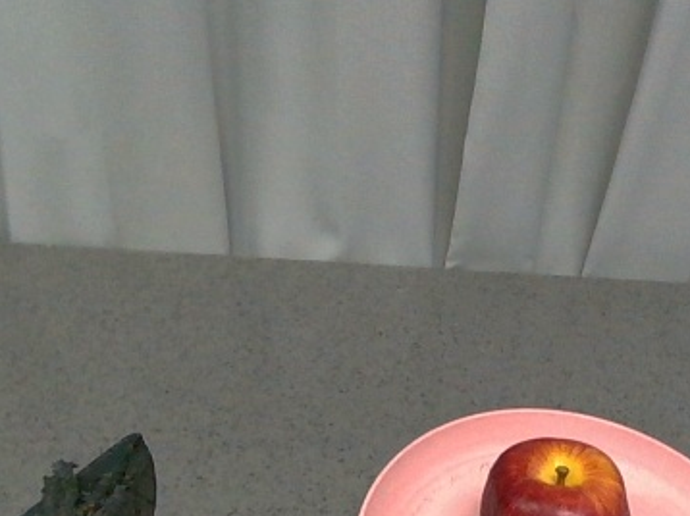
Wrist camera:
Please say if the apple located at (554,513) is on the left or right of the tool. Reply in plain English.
Right for the apple located at (554,513).

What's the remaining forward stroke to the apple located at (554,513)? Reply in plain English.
19.1 centimetres more.

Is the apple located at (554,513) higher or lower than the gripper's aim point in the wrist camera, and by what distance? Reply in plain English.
Shift 19.7 centimetres down to line up.

